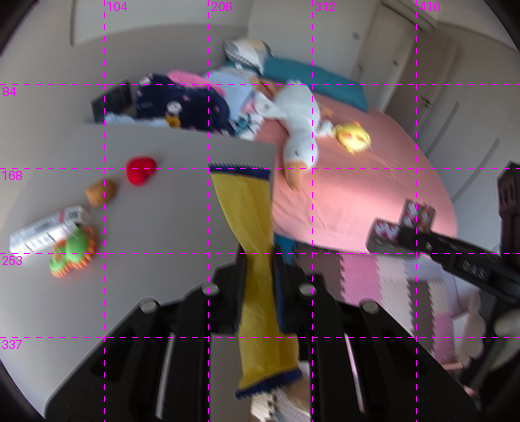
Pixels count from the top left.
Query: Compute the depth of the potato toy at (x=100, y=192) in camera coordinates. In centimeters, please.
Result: 19.9
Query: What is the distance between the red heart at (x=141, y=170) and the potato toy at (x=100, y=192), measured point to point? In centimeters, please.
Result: 6.6
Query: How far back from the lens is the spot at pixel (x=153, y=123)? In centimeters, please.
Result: 39.8
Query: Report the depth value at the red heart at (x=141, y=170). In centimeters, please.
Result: 24.0
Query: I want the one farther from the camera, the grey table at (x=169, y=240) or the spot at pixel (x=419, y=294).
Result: spot at pixel (x=419, y=294)
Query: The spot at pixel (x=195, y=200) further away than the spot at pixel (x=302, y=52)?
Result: No
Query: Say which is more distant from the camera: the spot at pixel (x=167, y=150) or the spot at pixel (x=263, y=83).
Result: spot at pixel (x=263, y=83)
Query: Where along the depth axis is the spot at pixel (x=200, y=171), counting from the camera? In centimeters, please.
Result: 28.7
